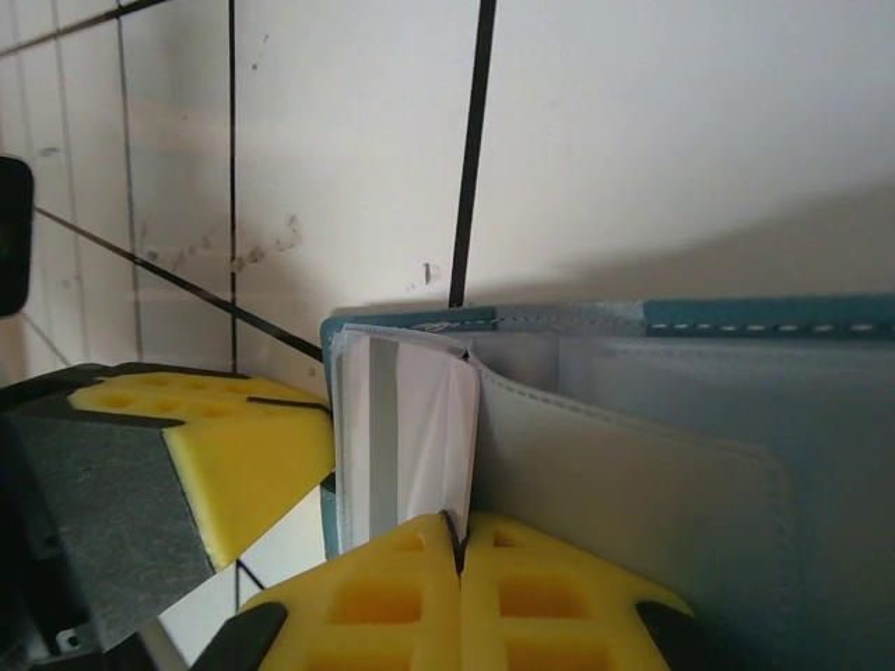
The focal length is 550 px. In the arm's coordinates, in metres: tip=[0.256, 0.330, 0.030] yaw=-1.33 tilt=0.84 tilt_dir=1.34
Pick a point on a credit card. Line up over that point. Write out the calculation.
Credit card: pixel (416, 425)
Going straight down, the gripper lands at: (529, 509)
Error right in the picture ≈ -0.018 m
Error up in the picture ≈ 0.016 m
Picture right, in the arm's axes = (cos(yaw), sin(yaw)) = (cos(-1.33), sin(-1.33)) = (0.238, -0.971)
Picture up, in the arm's axes = (-sin(yaw), cos(yaw)) = (0.971, 0.238)
Move = error right × picture right + error up × picture up = -0.018 × (0.238, -0.971) + 0.016 × (0.971, 0.238) = (0.011, 0.021) m
Target = tip + move = (0.256, 0.330) + (0.011, 0.021) = (0.267, 0.351) m
Distance to move = √(0.011² + 0.021²) = 0.024 m
Lined up to begin with (within 0.02 m)? 0.024 ≥ 0.02, so no
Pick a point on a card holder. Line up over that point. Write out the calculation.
Card holder: pixel (699, 441)
Going straight down, the gripper lands at: (529, 509)
Error right in the picture ≈ 0.036 m
Error up in the picture ≈ 0.023 m
Picture right, in the arm's axes = (cos(yaw), sin(yaw)) = (cos(-1.33), sin(-1.33)) = (0.238, -0.971)
Picture up, in the arm's axes = (-sin(yaw), cos(yaw)) = (0.971, 0.238)
Move = error right × picture right + error up × picture up = 0.036 × (0.238, -0.971) + 0.023 × (0.971, 0.238) = (0.031, -0.029) m
Target = tip + move = (0.256, 0.330) + (0.031, -0.029) = (0.287, 0.301) m
Distance to move = √(0.031² + (-0.029)²) = 0.042 m
Lined up to begin with (within 0.02 m)? 0.042 ≥ 0.02, so no
